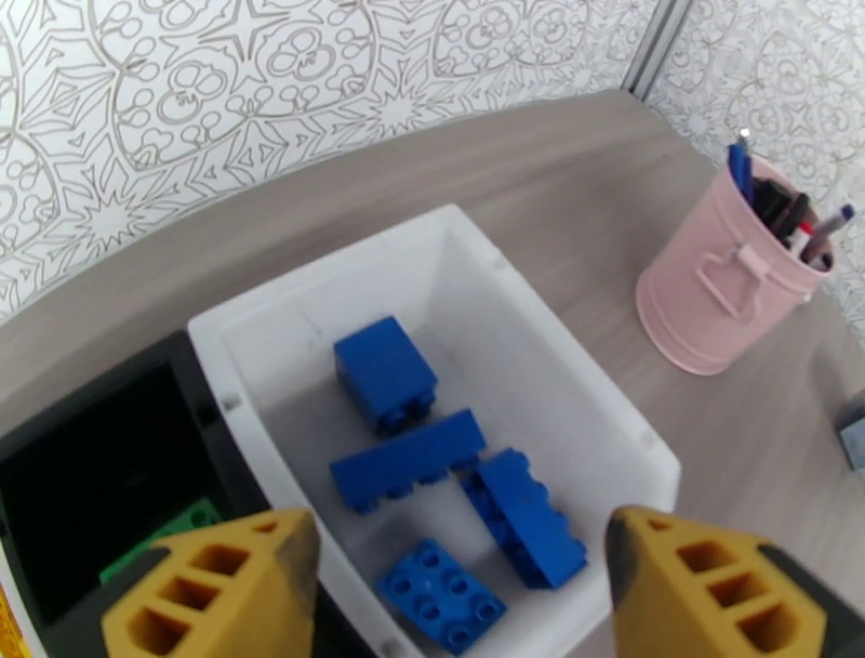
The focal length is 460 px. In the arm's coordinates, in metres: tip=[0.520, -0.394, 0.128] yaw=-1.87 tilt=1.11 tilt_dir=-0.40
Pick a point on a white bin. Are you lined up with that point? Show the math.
White bin: pixel (487, 260)
Where the gripper would land if it went straight down: (416, 561)
Gap right in the picture ≈ 0.017 m
Gap up in the picture ≈ 0.108 m
Picture right, in the arm's axes = (cos(yaw), sin(yaw)) = (cos(-1.87), sin(-1.87)) = (-0.295, -0.956)
Picture up, in the arm's axes = (-sin(yaw), cos(yaw)) = (0.956, -0.295)
Move = gap right × picture right + gap up × picture up = 0.017 × (-0.295, -0.956) + 0.108 × (0.956, -0.295) = (0.098, -0.048) m
Goal = tip + move = (0.520, -0.394) + (0.098, -0.048) = (0.618, -0.442) m
Length of the move = √(0.098² + (-0.048)²) = 0.109 m
Lined up (within 0.02 m)? 0.109 ≥ 0.02, so no
